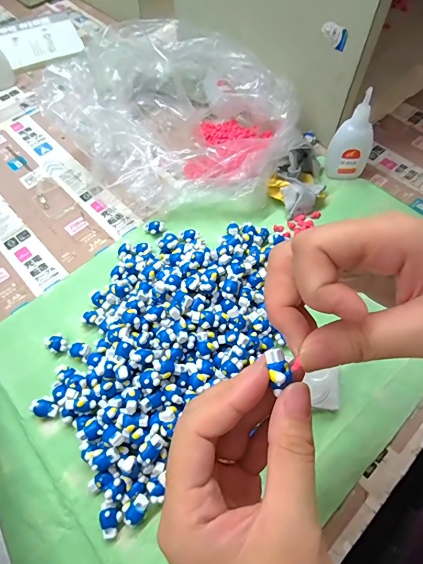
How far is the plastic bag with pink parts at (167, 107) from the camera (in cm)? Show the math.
Edge pixels: (40, 107), (298, 107)
Physical size ≈ 28.8 cm
Size in pixels = 298 - 40 = 258 px
Focal length ≈ 360 px
Distance = focal length · physical size / size in pixels = 360 · 28.8 / 258 = 40.2 cm
